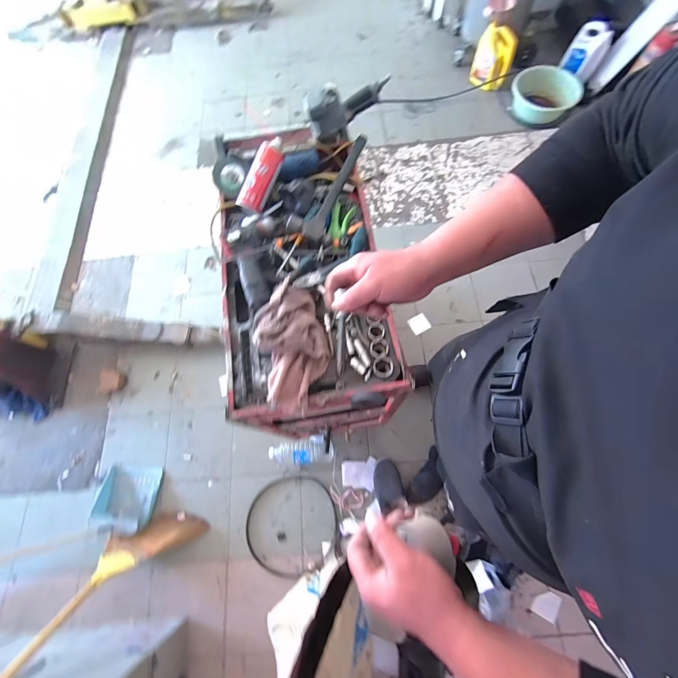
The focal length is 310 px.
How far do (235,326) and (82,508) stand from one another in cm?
127.2

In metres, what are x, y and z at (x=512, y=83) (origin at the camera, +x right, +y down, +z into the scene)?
(1.059, -1.560, 1.926)

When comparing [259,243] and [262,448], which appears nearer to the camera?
[259,243]

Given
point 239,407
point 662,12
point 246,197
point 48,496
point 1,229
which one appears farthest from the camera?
point 1,229

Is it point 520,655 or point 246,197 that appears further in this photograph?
point 246,197

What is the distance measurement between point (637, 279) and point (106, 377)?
187.0cm

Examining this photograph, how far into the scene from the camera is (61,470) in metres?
1.40

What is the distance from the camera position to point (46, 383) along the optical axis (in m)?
1.46

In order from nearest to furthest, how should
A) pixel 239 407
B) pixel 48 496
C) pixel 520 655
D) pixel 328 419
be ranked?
pixel 520 655
pixel 239 407
pixel 328 419
pixel 48 496

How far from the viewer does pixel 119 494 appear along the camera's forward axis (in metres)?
1.30

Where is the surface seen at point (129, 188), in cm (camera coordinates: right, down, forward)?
(-136.4, -97.9, 204.9)

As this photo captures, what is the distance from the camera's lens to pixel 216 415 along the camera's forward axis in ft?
4.63

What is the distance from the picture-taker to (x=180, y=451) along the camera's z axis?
139.3 cm

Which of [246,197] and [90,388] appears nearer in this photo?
[246,197]

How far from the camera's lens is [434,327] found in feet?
5.05

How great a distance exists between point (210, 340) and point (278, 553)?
92.2 centimetres

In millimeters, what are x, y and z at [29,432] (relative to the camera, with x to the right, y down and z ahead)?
(-1443, 438, 1469)

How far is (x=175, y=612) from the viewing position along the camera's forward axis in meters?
1.22

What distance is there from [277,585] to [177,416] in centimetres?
80.3

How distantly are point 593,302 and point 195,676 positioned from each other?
1.63 metres

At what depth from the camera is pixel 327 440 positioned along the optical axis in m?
1.15

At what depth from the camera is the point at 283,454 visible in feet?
4.21

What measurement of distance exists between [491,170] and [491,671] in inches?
84.50
